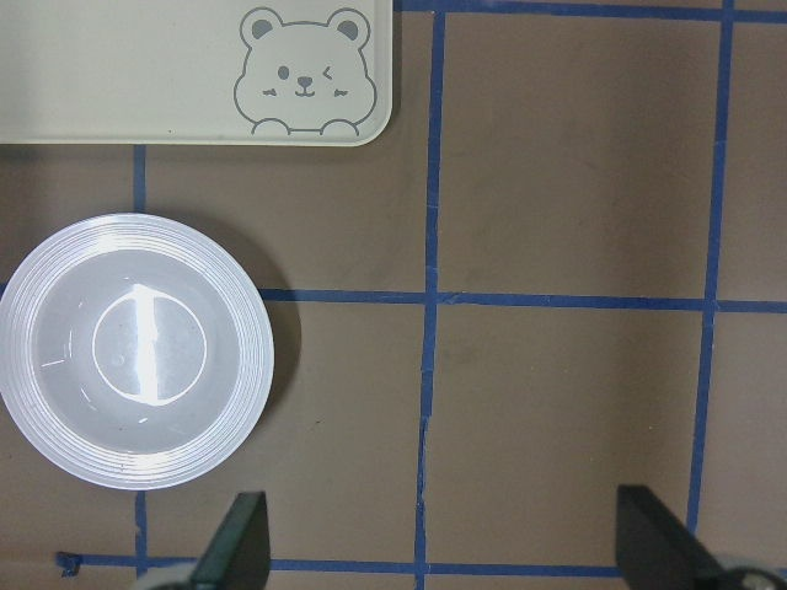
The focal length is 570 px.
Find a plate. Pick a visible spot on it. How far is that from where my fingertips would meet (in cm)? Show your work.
Where the fingertips would meet: pixel (438, 500), depth ≈ 16.0 cm
Plate: pixel (134, 349), depth ≈ 48.4 cm
Forward = object depth − fingertip depth = 48.4 − 16.0 = 32.4 cm
Right of the fingertips ≈ -23.3 cm
Down from the fingertips ≈ -1.1 cm
Straight-line distance = √(forward² + right² + down²) = √(32.4² + (-23.3)² + (-1.1)²) = 39.9 cm
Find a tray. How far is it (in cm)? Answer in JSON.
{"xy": [148, 75], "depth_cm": 46.6}
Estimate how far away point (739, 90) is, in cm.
47.5
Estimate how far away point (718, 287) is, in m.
0.490
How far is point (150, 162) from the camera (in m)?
0.475
